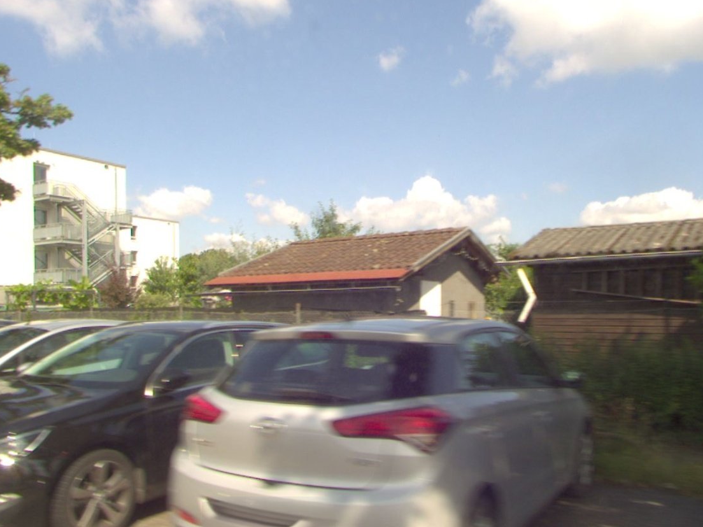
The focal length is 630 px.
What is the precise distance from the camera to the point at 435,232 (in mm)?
14396

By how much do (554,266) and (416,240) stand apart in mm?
3933

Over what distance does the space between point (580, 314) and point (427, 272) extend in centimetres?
362

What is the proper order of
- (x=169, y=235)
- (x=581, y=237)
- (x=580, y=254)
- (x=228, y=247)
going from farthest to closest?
(x=169, y=235) > (x=228, y=247) > (x=581, y=237) > (x=580, y=254)

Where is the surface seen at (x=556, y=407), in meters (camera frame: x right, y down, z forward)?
(1.40, 0.95, 4.17)

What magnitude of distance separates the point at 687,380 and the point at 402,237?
816cm

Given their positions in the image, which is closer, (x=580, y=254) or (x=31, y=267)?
(x=580, y=254)

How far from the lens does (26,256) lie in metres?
42.0

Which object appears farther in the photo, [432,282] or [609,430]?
[432,282]

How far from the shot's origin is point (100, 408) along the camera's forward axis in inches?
169

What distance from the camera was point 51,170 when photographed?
4396 centimetres

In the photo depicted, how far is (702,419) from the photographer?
7.17 metres

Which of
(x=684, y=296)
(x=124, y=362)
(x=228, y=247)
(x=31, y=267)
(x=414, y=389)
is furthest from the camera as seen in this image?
(x=31, y=267)

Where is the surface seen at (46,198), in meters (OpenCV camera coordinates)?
(-19.92, -4.01, 41.93)

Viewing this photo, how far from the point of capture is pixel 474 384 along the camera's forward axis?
3454mm

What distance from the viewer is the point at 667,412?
735 cm

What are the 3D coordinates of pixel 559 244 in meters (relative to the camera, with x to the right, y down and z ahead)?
(3.84, -0.34, 11.47)

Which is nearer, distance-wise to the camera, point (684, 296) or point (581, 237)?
point (684, 296)

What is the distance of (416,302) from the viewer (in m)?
12.8

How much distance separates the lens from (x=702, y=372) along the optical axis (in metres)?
7.28

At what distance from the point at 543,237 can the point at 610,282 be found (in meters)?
2.27

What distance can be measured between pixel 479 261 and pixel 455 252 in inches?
42.7

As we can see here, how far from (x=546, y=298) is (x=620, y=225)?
239cm
